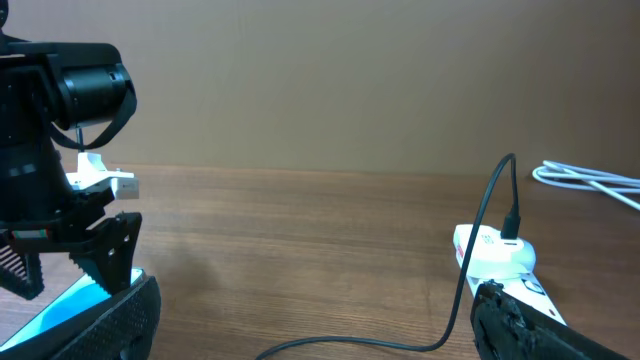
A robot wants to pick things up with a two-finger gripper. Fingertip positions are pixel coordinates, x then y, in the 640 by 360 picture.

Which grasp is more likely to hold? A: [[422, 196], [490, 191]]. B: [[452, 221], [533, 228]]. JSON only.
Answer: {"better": "B", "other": "off_balance"}

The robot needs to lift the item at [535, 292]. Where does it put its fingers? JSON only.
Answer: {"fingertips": [[459, 225], [526, 232]]}

